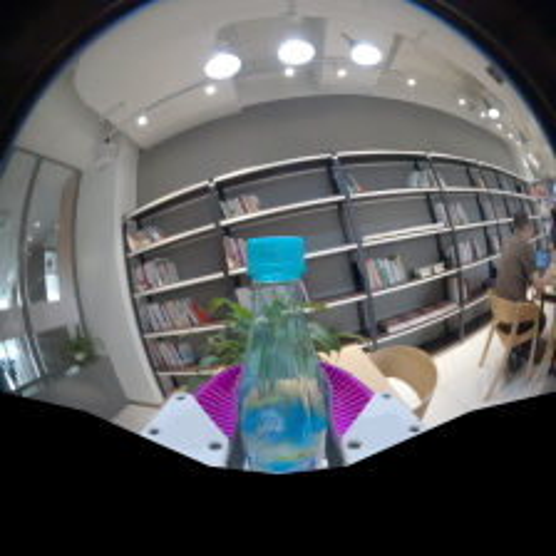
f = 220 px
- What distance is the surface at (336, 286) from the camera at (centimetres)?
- About 196.6 centimetres from the camera.
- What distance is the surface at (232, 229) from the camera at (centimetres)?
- About 198.6 centimetres from the camera.
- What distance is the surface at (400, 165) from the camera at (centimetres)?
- About 182.9 centimetres from the camera.
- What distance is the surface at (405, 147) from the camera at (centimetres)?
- About 183.5 centimetres from the camera.
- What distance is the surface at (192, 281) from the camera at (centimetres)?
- About 172.3 centimetres from the camera.
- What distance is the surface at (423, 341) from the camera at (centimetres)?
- About 187.2 centimetres from the camera.
